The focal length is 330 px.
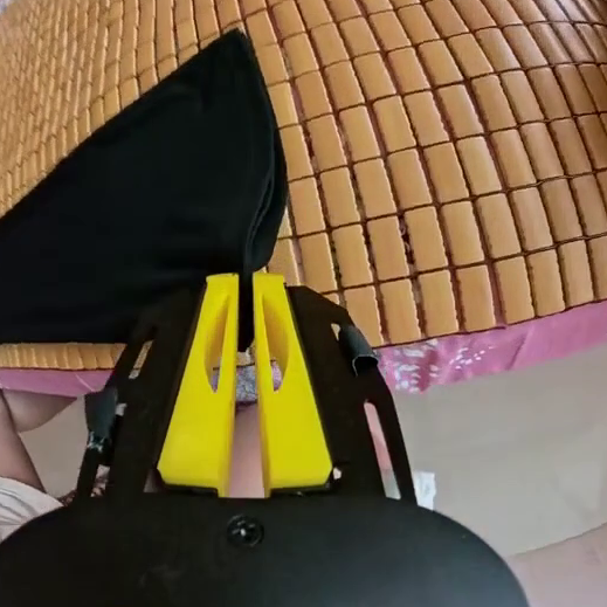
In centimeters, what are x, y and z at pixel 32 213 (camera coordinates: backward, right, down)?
(-28.5, -31.3, -10.1)

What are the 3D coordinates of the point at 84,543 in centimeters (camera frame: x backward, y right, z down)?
(-3.8, -3.4, 4.2)

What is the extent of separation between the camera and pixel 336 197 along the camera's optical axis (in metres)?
0.216

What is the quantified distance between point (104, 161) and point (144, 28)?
165 millimetres

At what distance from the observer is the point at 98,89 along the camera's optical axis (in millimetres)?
262

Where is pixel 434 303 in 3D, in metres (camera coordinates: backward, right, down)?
(-0.204, 0.084, 0.001)

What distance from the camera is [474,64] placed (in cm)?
18.1

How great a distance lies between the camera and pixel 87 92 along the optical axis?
0.268 metres

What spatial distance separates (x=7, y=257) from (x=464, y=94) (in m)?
0.506

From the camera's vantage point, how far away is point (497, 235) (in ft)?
0.627

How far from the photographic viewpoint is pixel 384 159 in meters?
0.208

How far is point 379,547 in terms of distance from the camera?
0.047m

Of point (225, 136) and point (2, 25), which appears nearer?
point (225, 136)

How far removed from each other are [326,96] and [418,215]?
108 millimetres

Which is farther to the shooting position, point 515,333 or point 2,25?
point 2,25

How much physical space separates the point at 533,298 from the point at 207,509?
0.715ft

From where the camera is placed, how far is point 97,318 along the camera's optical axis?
0.257m

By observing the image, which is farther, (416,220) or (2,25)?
(2,25)

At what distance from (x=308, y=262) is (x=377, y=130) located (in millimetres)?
104

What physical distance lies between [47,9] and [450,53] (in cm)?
63.7

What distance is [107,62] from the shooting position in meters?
0.258
